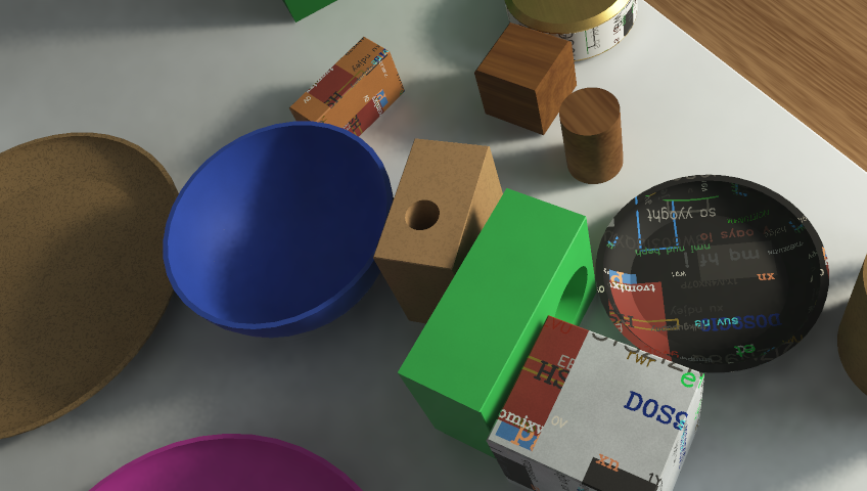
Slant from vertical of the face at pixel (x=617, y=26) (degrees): 0
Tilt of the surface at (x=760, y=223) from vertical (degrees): 58
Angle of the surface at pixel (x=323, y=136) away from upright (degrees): 8
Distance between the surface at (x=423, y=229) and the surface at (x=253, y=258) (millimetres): 129
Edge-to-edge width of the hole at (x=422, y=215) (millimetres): 18
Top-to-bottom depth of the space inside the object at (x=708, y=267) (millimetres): 14
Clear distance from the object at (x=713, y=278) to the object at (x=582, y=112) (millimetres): 28
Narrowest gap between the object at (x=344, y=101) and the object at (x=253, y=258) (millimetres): 12
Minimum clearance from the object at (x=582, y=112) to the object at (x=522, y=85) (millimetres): 21
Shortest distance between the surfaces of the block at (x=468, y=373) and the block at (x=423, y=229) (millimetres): 5
